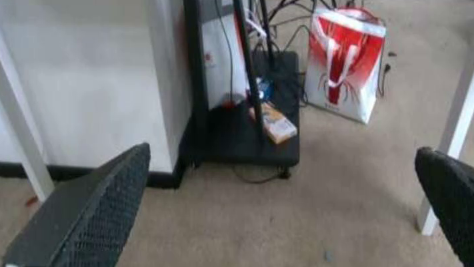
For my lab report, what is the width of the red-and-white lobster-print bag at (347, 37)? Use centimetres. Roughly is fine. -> About 28 centimetres across.
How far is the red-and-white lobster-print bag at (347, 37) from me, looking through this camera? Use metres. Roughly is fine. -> About 1.23 metres.
